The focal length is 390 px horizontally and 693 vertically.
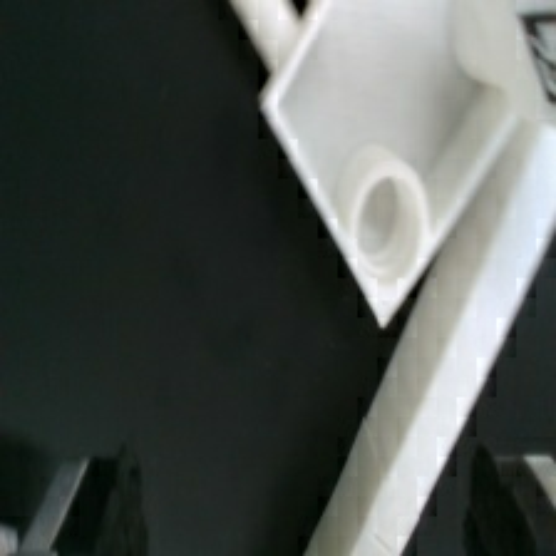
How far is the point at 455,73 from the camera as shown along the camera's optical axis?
17.5 cm

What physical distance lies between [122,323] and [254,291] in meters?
0.062

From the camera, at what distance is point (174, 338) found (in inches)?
7.41

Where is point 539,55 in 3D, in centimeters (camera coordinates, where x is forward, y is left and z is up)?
(12.7, -8.3, 4.0)

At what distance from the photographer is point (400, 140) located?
178mm

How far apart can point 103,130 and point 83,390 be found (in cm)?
7.2

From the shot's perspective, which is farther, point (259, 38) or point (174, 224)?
point (174, 224)

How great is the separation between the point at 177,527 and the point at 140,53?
134 mm

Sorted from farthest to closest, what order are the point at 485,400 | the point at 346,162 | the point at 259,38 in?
the point at 485,400
the point at 346,162
the point at 259,38

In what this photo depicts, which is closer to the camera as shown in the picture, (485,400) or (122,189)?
(122,189)

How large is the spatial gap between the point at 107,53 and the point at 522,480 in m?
0.165

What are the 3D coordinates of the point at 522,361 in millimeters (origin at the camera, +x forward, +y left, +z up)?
(206, -126, -26)

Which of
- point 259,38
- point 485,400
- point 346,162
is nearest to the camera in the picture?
point 259,38

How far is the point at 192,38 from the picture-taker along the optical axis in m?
0.165

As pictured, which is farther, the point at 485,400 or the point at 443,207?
the point at 485,400

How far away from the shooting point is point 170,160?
6.81 inches

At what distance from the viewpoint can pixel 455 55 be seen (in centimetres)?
17.4

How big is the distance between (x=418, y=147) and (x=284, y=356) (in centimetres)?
8.4

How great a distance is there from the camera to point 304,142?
17.5 cm

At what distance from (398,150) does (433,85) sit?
0.070 ft

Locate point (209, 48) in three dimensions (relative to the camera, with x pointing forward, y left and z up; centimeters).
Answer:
(16.6, 3.0, 5.3)

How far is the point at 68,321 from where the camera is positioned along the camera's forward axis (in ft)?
0.598

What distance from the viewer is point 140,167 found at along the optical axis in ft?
0.566
